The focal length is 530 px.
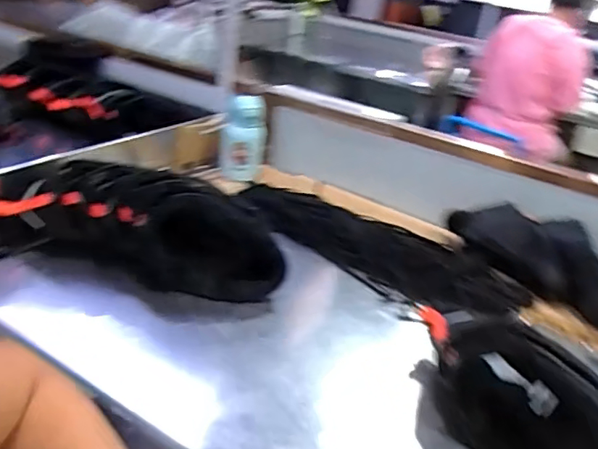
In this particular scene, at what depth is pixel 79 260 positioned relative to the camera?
79.7cm

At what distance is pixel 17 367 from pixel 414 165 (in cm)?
94.4

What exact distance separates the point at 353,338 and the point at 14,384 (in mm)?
412

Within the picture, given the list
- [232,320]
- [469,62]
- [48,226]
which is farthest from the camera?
[469,62]

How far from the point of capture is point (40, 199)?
782 mm

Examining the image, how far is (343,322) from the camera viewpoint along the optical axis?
0.72m

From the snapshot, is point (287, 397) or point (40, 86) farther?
point (40, 86)

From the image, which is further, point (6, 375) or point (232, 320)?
point (232, 320)

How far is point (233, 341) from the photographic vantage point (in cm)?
68.2

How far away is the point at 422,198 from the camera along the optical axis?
1241 millimetres

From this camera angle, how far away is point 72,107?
1194 millimetres

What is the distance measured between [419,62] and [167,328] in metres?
2.03

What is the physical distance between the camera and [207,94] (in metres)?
1.23

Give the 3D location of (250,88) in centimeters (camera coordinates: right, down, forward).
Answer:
(-10.1, -28.5, 112.6)

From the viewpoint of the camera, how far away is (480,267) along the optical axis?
83.4 cm

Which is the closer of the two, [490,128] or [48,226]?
[48,226]

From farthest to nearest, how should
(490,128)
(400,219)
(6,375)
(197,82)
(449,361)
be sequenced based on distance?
(490,128), (197,82), (400,219), (449,361), (6,375)

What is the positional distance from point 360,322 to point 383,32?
2.29 meters

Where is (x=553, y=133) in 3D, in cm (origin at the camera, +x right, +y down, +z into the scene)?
(99.8, -35.5, 205.9)

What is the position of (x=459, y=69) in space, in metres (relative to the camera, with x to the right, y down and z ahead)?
(0.682, -0.656, 2.247)

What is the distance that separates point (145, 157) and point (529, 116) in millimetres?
1456

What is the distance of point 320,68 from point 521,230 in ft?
5.63

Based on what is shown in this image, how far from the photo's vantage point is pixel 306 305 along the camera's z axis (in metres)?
0.75
